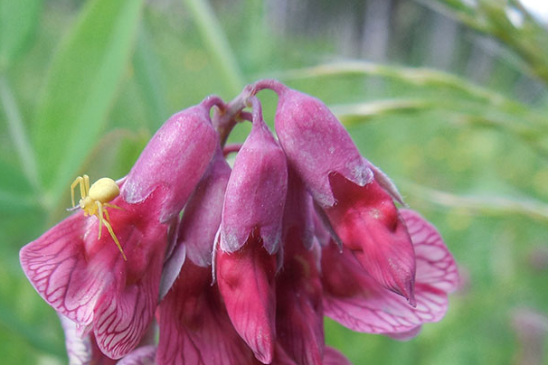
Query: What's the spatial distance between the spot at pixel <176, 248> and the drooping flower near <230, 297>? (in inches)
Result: Close to 0.4 inches.
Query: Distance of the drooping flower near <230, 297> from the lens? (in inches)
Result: Depth: 3.5 inches.
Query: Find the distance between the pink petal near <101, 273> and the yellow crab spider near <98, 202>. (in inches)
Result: It's about 0.3 inches.
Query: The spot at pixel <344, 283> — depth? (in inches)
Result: I'd estimate 4.0 inches.
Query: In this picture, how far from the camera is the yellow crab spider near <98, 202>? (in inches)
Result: It's 3.4 inches away.
